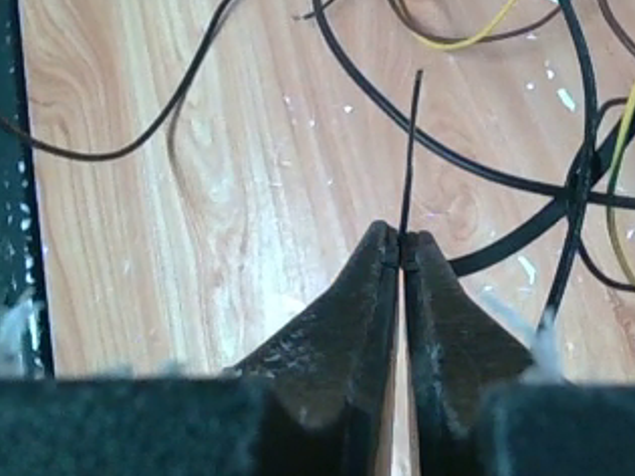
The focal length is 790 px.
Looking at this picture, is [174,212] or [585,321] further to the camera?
[174,212]

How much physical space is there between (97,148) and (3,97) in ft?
0.229

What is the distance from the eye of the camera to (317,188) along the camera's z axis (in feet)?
0.919

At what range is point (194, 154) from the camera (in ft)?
1.010

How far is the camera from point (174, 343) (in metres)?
0.291

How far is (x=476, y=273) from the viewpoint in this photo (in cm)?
24.7

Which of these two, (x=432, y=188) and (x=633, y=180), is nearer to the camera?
(x=633, y=180)

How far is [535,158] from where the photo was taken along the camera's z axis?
246 millimetres

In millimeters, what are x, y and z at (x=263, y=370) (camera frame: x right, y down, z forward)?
(-5, 13, 84)

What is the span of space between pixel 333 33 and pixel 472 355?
22.5 cm

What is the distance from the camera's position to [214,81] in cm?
31.3

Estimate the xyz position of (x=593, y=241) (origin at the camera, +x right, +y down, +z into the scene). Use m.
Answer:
(0.084, 0.001, 0.232)

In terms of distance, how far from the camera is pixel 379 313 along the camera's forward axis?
102 mm

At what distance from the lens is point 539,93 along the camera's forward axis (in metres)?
0.251

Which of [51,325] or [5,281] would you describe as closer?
[51,325]

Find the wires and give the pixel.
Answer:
(577, 170)

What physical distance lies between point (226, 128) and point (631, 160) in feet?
0.496

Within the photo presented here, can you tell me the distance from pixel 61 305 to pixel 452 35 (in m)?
0.181
